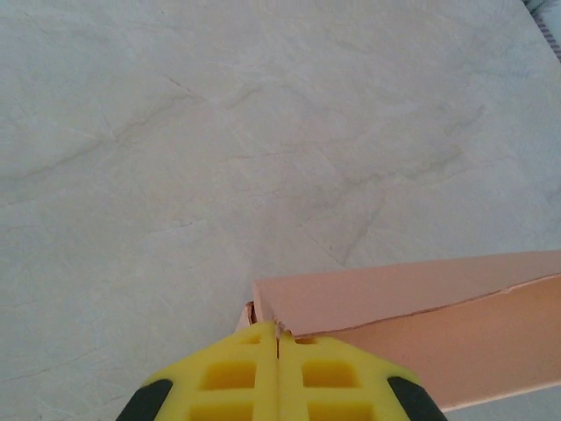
What depth does the camera see the spot at pixel (408, 38) at? Roughly is fine. Don't use digits.
Forty centimetres

The spot at pixel (49, 364) is how far from the camera? Roughly is fine. Don't use digits.
Seventeen centimetres

What's the camera's distance to the bench at (264, 132)? Roughly is fine. Don't use digits.
Twenty-seven centimetres

Give me the depth of the paper box at (422, 320). Roughly is fine. Don't use digits.
Ten centimetres

The spot at pixel (21, 393) or the spot at pixel (239, 200), farther from camera?
The spot at pixel (239, 200)

closer to camera: the spot at pixel (114, 53) or the spot at pixel (63, 227)?
The spot at pixel (63, 227)

If I'm looking through this camera, how far away is the spot at pixel (344, 124)? Roughly is fine. Don't use digits.
Thirty-one centimetres

